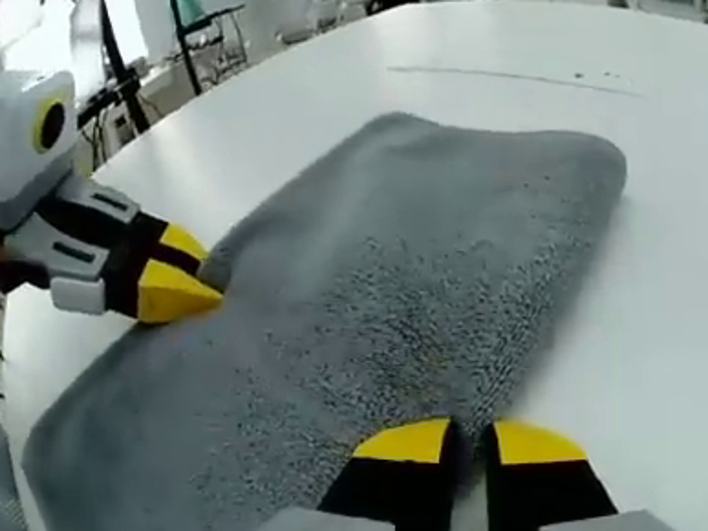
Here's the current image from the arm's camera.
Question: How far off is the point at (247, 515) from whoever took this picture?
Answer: 0.115 m

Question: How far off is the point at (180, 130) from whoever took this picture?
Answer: 0.542 m

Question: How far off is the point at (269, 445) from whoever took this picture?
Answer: 0.129 m

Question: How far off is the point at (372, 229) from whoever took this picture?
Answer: 0.181 m

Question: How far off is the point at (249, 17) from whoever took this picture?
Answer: 4.017 m

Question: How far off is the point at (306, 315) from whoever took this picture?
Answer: 0.163 m

